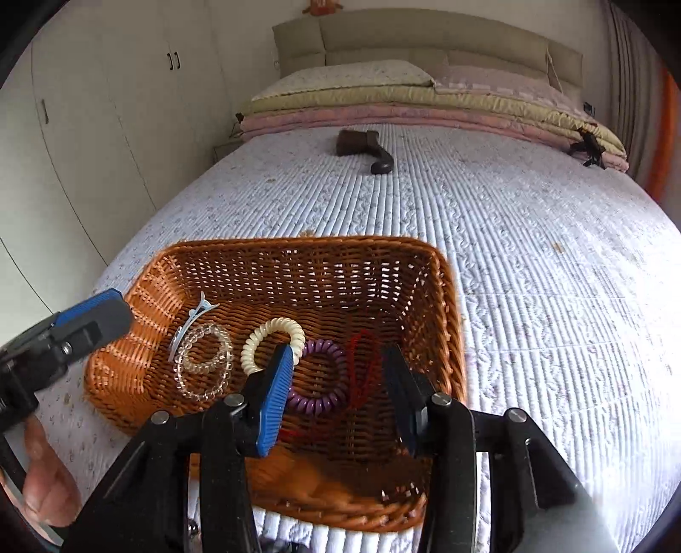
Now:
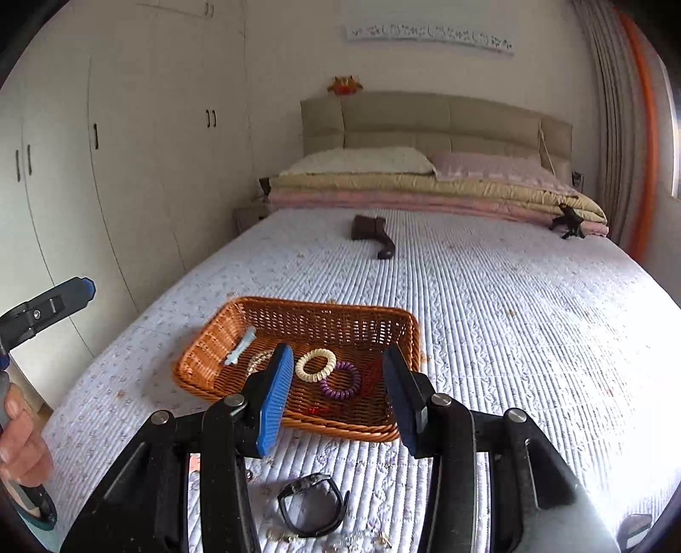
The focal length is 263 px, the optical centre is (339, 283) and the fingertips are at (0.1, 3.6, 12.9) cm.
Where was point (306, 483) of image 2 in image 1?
out of view
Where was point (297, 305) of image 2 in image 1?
[245, 245]
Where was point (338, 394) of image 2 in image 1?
[312, 405]
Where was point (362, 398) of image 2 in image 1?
[355, 408]
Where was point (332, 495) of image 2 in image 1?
out of view
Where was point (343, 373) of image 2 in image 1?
[321, 360]
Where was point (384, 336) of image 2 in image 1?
[389, 286]
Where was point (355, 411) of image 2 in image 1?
[344, 433]
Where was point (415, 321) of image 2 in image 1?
[443, 261]
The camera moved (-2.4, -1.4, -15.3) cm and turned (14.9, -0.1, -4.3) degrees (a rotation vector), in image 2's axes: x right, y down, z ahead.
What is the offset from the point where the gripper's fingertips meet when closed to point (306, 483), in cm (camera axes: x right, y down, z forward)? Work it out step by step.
In image 1: out of view, so can't triangulate
Estimated depth ~ 17.9 cm
Right of the camera ~ -2.9 cm
Down from the camera ~ 17.6 cm
Offset = (right, down, depth) - fingertips = (-2.9, 17.6, 17.9) - (0.1, 3.6, 12.9) = (-3.0, 14.0, 5.0) cm
Is that point where the fingertips would close? no
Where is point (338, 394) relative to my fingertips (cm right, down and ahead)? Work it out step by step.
In image 1: (312, 405)
Lens distortion: small
With the camera's turn undone = (312, 405) rotated by (-14.9, 0.1, 4.3) degrees = (294, 499)
Parallax in y = 499 - 394 = 105 px
Pixels from centre = 499 - 283 = 216 px
Depth = (focal length * move down - pixels from centre * move ahead) / parallax = (263 * (-1.4) - 216 * (-15.3)) / 105 = (-368.2 - (-3304.8)) / 105 = 2936.6 / 105 = 28.0 cm
Right of the camera ~ -0.1 cm
Down from the camera ~ 12.7 cm
Offset = (right, down, depth) - fingertips = (-0.1, 12.7, 28.0) - (0.1, 3.6, 12.9) = (-0.2, 9.1, 15.1) cm
Is that point where the fingertips would close? no
